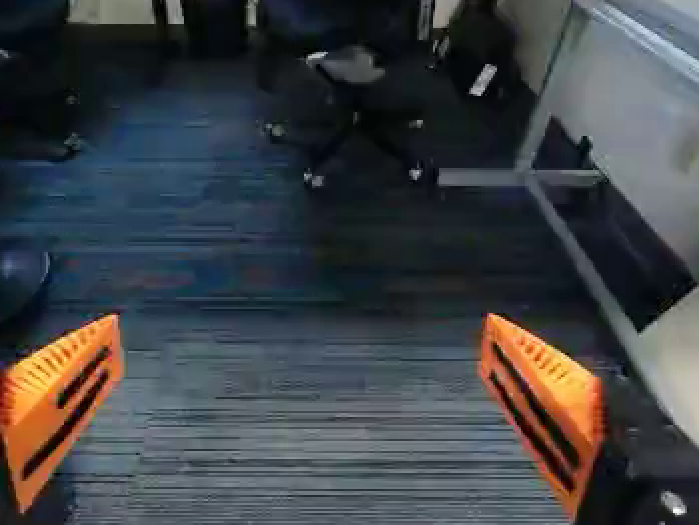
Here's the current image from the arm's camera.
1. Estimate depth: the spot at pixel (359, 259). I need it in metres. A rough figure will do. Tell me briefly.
Close to 1.4 m.
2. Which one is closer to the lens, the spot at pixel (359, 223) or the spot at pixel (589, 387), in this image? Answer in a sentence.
Pretty sure it's the spot at pixel (589, 387).
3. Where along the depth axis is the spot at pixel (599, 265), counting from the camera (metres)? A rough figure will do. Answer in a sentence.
It's roughly 1.5 m from the lens.
